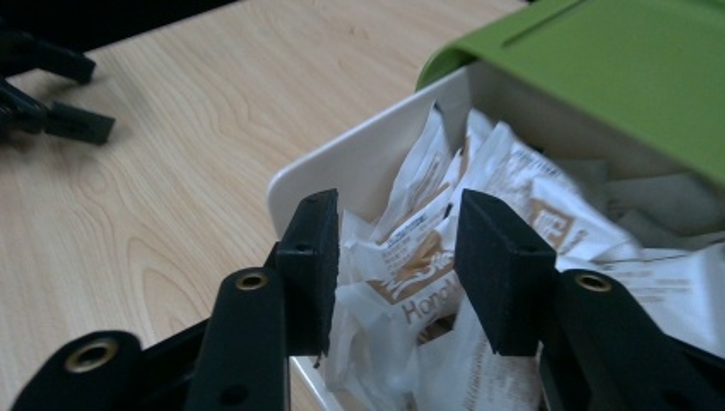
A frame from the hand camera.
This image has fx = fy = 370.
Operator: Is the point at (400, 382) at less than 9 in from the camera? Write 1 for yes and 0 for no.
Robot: 1
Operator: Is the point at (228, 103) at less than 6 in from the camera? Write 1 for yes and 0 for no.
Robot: 0
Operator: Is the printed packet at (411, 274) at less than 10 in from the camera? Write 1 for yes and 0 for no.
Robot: 1
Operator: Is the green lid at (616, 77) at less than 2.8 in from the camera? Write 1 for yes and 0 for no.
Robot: 0
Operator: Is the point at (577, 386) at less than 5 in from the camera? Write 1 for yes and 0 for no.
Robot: 1
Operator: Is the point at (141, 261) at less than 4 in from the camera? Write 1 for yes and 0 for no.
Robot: 0
